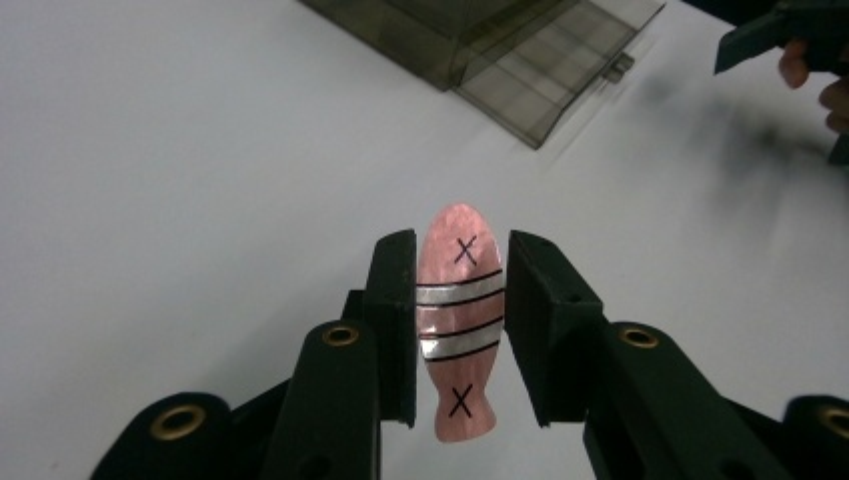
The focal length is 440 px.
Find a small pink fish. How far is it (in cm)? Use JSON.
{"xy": [461, 275], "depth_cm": 9.9}
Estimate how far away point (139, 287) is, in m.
0.17
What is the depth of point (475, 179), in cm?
24.1
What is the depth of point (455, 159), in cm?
24.6
